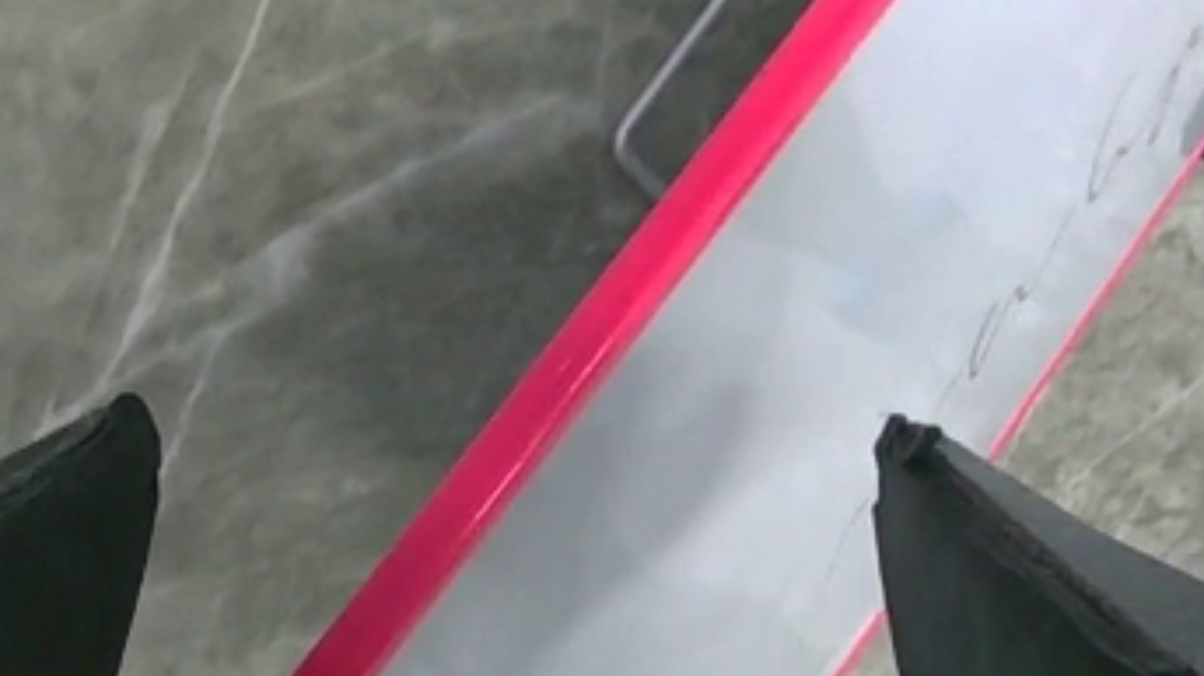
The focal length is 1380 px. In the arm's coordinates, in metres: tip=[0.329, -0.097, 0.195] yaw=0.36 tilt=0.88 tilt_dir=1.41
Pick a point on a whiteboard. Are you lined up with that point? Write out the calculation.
Whiteboard: at (1027, 134)
Spot straight below the gripper: (510, 444)
Gap right in the picture: about 0.116 m
Gap up in the picture: about 0.031 m
Picture right, in the arm's axes = (cos(yaw), sin(yaw)) = (cos(0.36), sin(0.36)) = (0.936, 0.352)
Picture up, in the arm's axes = (-sin(yaw), cos(yaw)) = (-0.352, 0.936)
Move = gap right * picture right + gap up * picture up = 0.116 * (0.936, 0.352) + 0.031 * (-0.352, 0.936) = (0.098, 0.070) m
New position = tip + move = (0.329, -0.097) + (0.098, 0.070) = (0.427, -0.027) m
Distance to move = sqrt(0.098^2 + 0.070^2) = 0.120 m
Lined up (within 0.02 m)? 0.120 >= 0.02, so no
